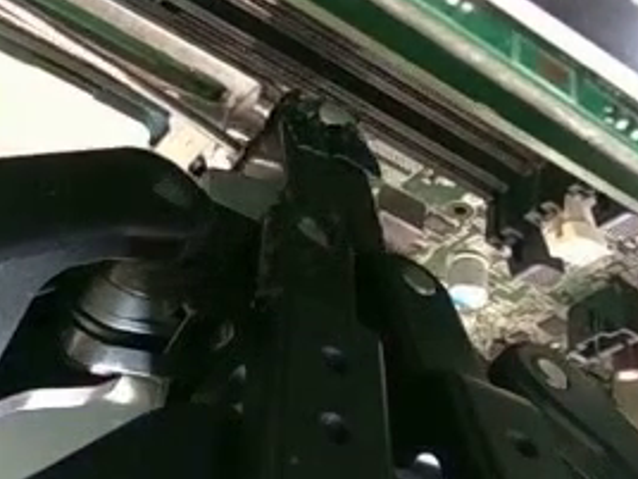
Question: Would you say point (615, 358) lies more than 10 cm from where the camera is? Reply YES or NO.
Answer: YES

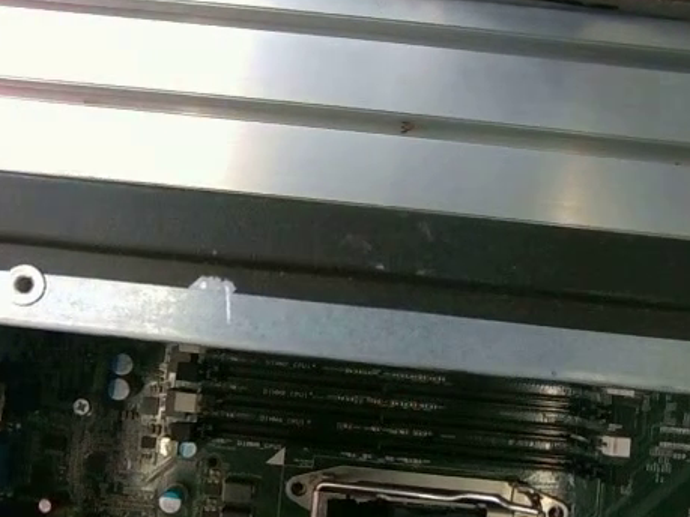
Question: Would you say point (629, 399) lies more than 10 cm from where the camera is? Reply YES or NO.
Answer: YES

